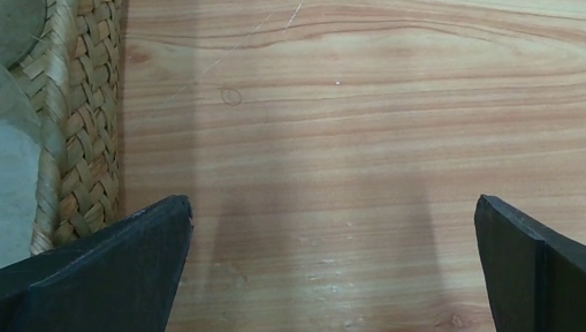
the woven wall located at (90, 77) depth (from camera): 6.5 in
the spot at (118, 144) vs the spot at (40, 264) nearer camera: The spot at (40, 264)
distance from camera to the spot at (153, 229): 5.1 in
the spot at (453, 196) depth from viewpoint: 7.6 in
